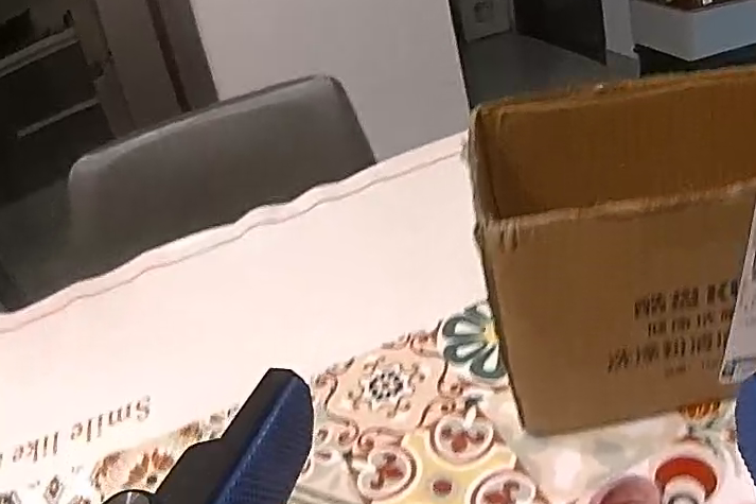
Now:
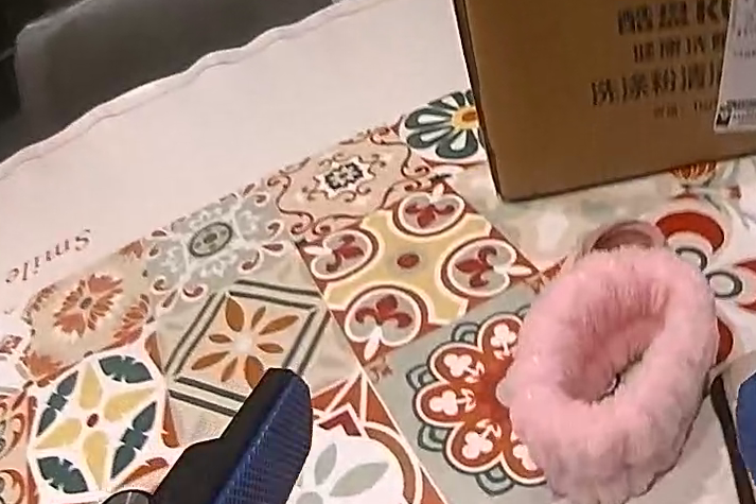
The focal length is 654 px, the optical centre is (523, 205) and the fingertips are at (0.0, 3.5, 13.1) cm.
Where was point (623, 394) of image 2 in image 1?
out of view
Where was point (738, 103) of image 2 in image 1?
[742, 359]
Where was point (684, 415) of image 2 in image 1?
out of view
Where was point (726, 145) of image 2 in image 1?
[730, 389]
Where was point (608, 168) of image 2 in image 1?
[620, 410]
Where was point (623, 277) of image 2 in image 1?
out of view
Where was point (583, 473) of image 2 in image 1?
out of view
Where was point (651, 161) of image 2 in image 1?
[661, 404]
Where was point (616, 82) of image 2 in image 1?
[631, 351]
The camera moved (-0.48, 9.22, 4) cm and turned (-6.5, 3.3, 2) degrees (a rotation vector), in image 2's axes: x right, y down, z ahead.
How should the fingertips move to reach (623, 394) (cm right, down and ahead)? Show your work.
Same point in image 1: out of view, so can't triangulate
Estimated depth ~ 17.8 cm
Right of the camera ~ 2.8 cm
Down from the camera ~ 5.3 cm
Offset = (right, down, depth) - fingertips = (2.8, 5.3, 17.8) - (0.0, 3.5, 13.1) = (2.8, 1.8, 4.7) cm
Is that point where the fingertips would close? no
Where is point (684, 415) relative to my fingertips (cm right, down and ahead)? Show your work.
Same point in image 1: out of view, so can't triangulate
Estimated depth ~ 18.3 cm
Right of the camera ~ 4.8 cm
Down from the camera ~ 6.2 cm
Offset = (right, down, depth) - fingertips = (4.8, 6.2, 18.3) - (0.0, 3.5, 13.1) = (4.8, 2.7, 5.2) cm
Is that point where the fingertips would close? no
